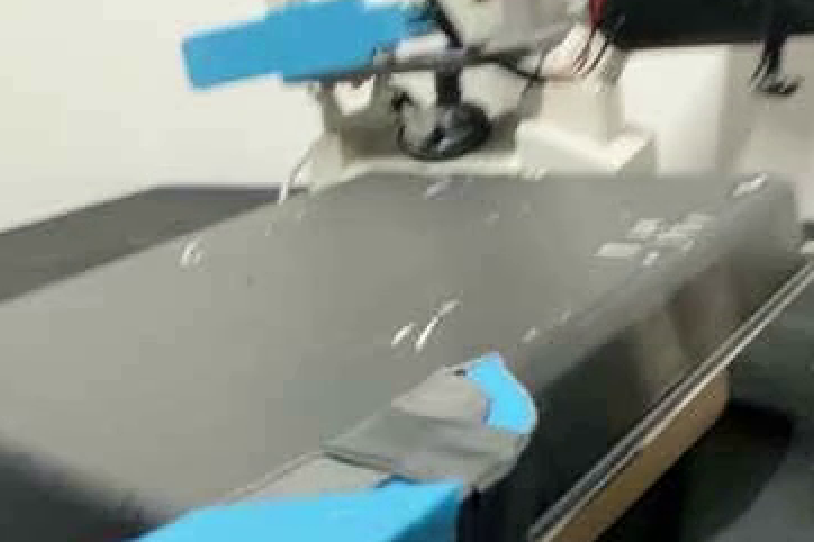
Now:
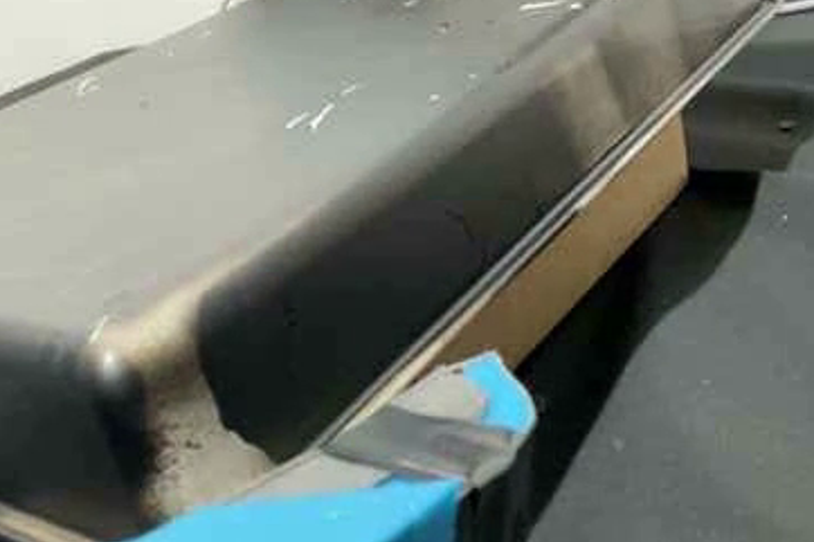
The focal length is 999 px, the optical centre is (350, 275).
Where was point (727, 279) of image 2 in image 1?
[764, 517]
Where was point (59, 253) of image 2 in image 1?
[198, 434]
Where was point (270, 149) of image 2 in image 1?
[381, 358]
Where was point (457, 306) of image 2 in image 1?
[535, 526]
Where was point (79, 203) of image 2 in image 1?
[207, 384]
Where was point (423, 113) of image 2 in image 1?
[519, 345]
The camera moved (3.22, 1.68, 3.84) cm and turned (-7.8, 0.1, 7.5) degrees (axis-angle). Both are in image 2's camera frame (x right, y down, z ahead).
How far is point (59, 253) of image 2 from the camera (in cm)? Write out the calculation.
Match in image 1: (198, 434)
Lens distortion: small
Corrected for the turn = (198, 434) rotated by (7.8, -0.1, -7.5) degrees = (211, 315)
Disparity in x = 211 - 59 = 152 px
Pixels from centre = 211 - 350 = -139 px
Depth = (focal length * move right - pixels from centre * move ahead) / disparity = (999 * 3.22 - (-139) * 3.84) / 152 = (3216.78 - (-533.76)) / 152 = 3750.54 / 152 = 24.7 cm
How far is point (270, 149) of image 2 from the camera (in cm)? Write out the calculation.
Match in image 1: (381, 358)
Lens distortion: small
Corrected for the turn = (381, 358) rotated by (7.8, -0.1, -7.5) degrees = (381, 218)
Disparity in x = 381 - 270 = 111 px
Pixels from centre = 381 - 350 = 31 px
Depth = (focal length * move right - pixels from centre * move ahead) / disparity = (999 * 3.22 - 31 * 3.84) / 111 = (3216.78 - 119.04) / 111 = 3097.74 / 111 = 27.9 cm
